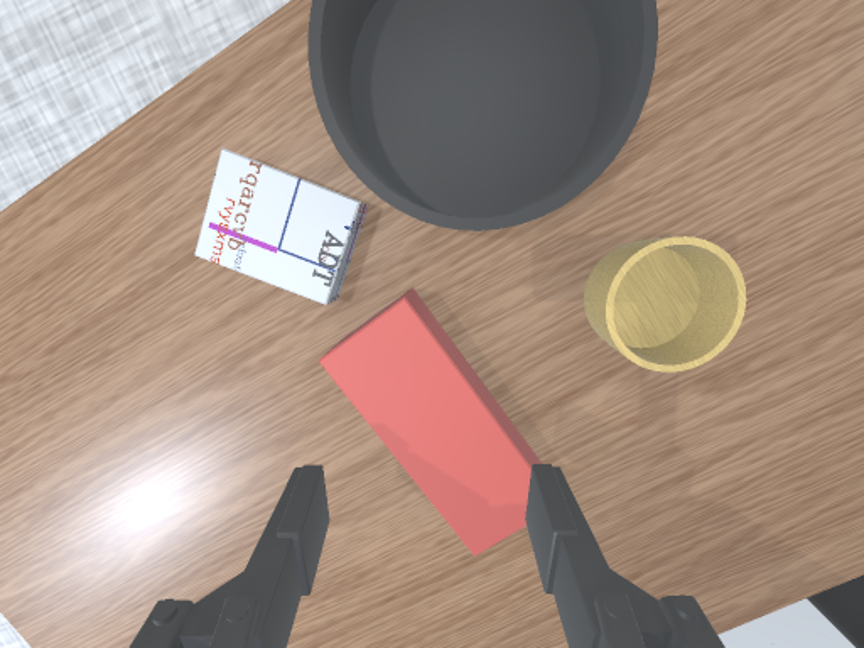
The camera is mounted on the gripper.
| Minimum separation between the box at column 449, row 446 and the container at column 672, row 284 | 0.054 m |
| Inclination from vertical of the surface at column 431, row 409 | 90 deg |
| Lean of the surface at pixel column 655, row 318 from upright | 90 deg |
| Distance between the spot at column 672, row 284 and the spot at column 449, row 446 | 0.118 m |
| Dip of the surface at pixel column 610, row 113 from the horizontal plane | 86 deg |
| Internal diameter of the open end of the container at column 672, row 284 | 0.046 m |
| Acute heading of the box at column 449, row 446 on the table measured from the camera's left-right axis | 54 deg |
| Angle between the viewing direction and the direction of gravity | 11 deg |
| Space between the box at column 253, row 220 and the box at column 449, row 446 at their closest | 0.016 m |
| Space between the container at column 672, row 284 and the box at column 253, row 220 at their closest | 0.102 m |
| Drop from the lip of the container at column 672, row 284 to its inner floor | 0.023 m |
